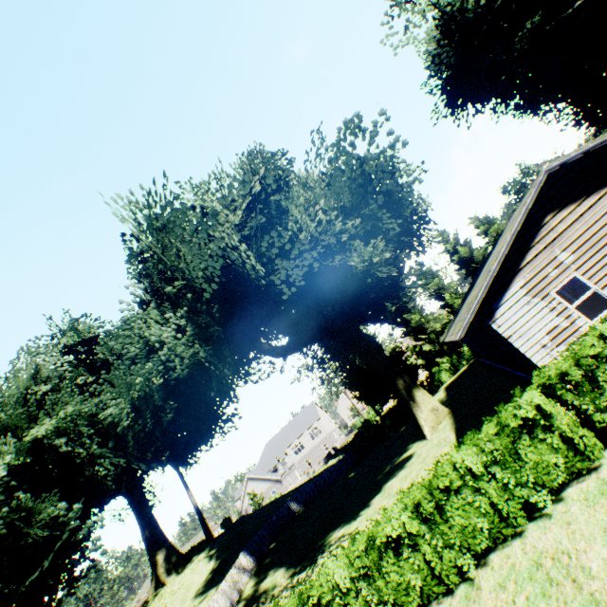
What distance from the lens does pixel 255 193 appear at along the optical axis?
14094 mm

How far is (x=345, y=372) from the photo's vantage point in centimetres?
4841

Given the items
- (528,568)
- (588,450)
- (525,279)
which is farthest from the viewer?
(525,279)

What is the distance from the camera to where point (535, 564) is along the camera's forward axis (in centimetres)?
557

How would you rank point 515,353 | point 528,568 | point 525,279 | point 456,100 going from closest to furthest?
point 528,568 → point 525,279 → point 515,353 → point 456,100

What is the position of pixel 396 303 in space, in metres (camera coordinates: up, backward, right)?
(-0.04, -26.92, 8.29)

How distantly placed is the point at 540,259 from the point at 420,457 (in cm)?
1187

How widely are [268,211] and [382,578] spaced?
45.4ft

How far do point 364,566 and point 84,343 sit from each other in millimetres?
35854

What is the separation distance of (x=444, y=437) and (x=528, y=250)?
10.8m

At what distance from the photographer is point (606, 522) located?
5.22 m

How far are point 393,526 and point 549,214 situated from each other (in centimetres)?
1142

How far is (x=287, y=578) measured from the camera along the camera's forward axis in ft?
54.3

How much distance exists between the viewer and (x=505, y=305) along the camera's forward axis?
1109 cm

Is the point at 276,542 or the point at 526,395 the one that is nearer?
the point at 526,395

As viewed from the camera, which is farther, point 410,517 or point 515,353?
point 515,353

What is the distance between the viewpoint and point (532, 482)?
6.60 m

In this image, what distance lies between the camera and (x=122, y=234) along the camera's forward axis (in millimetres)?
19922

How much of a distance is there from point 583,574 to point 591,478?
2267 millimetres

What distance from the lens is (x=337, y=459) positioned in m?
47.1

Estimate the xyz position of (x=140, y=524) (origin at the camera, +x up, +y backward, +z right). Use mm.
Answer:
(-23133, -31703, -16991)

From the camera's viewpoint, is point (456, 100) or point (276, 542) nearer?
point (456, 100)

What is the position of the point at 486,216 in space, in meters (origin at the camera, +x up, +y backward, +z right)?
(10.70, -37.44, 22.52)
